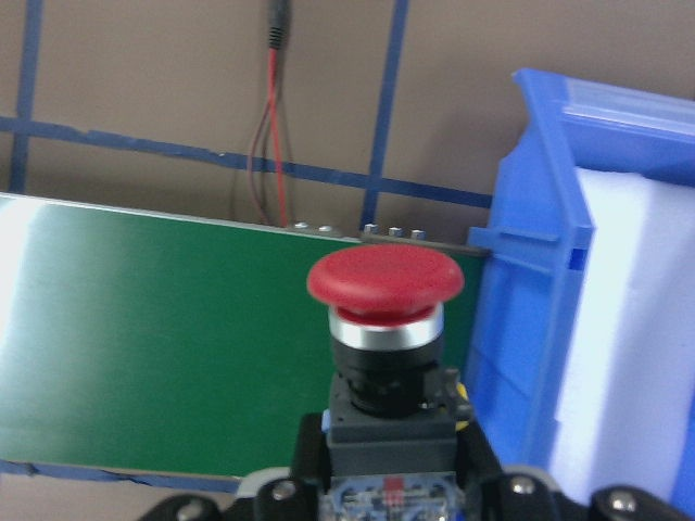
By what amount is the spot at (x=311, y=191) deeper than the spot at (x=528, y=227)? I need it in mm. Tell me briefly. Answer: By about 69 mm.
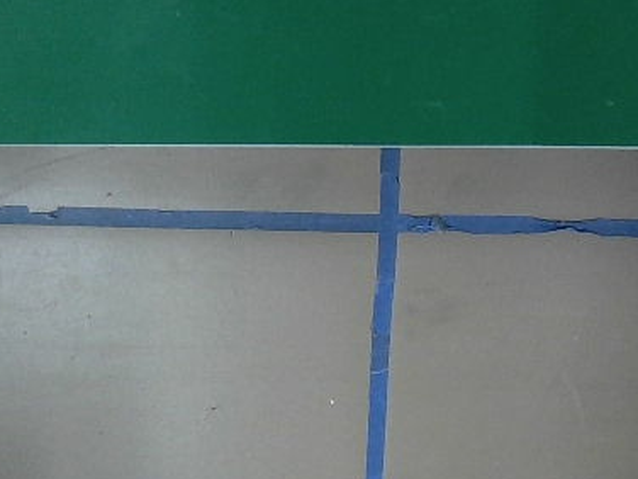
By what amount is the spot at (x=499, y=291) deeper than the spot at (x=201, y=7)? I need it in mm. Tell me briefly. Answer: By about 102 mm.
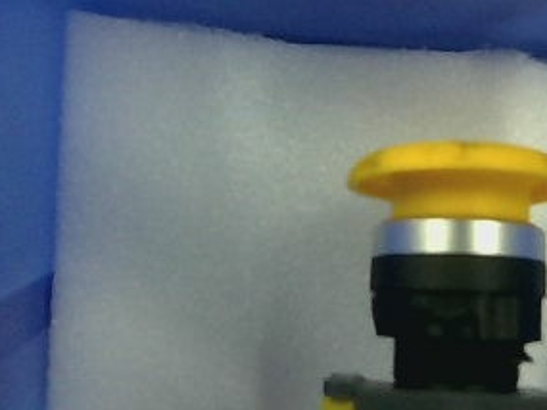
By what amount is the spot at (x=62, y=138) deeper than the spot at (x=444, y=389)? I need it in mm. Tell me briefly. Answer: By about 47 mm.
